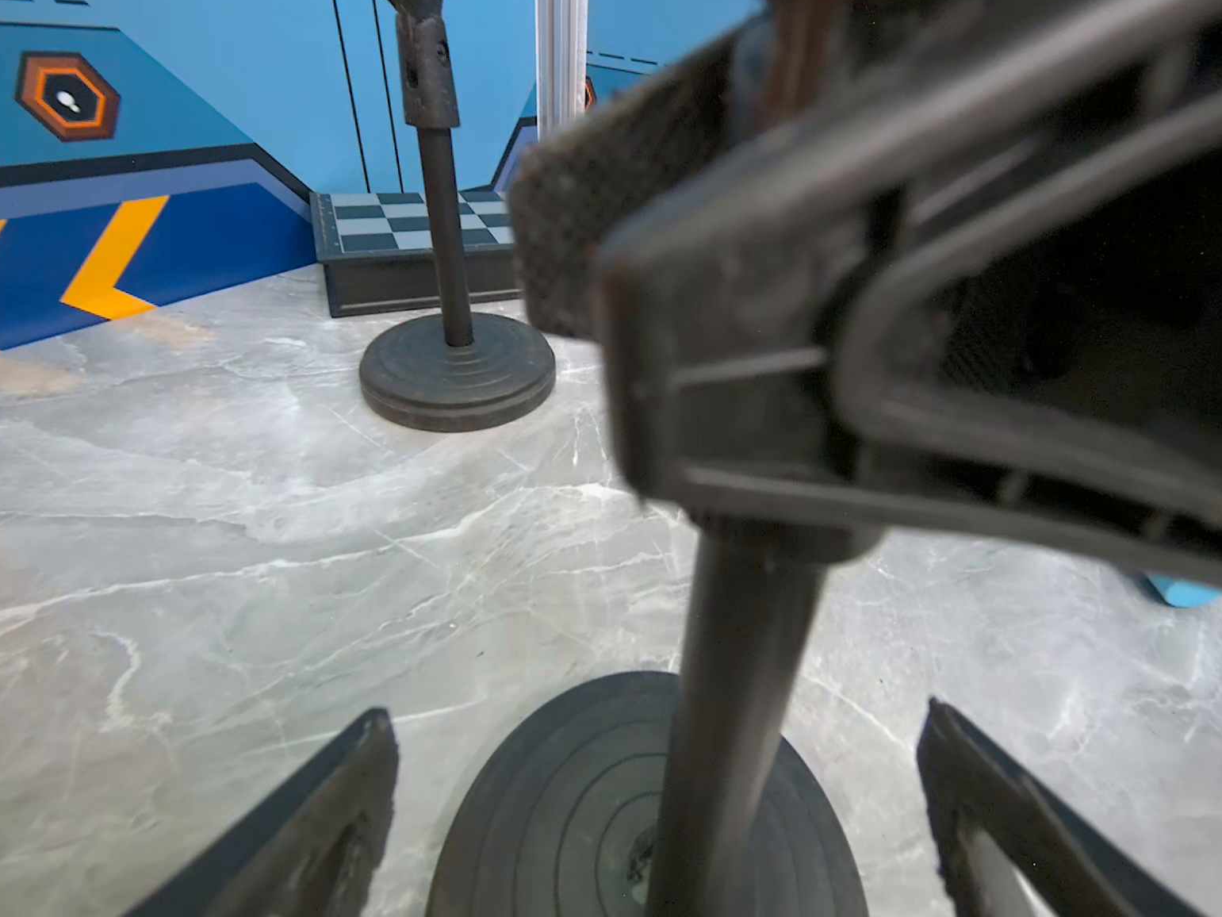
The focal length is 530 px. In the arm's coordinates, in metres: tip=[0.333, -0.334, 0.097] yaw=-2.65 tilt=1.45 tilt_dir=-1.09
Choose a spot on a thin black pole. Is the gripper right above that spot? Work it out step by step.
Thin black pole: at (437, 161)
Going straight down, the gripper lands at: (632, 884)
Gap right in the image ~ -0.118 m
Gap up in the image ~ 0.241 m
Image right, in the arm's axes = (cos(yaw), sin(yaw)) = (cos(-2.65), sin(-2.65)) = (-0.882, -0.472)
Image up, in the arm's axes = (-sin(yaw), cos(yaw)) = (0.472, -0.882)
Move = gap right * image right + gap up * image up = -0.118 * (-0.882, -0.472) + 0.241 * (0.472, -0.882) = (0.218, -0.157) m
Goal = tip + move = (0.333, -0.334) + (0.218, -0.157) = (0.551, -0.491) m
Length of the move = sqrt(0.218**2 + (-0.157)**2) = 0.269 m
Lined up (within 0.02 m)? 0.269 >= 0.02, so no
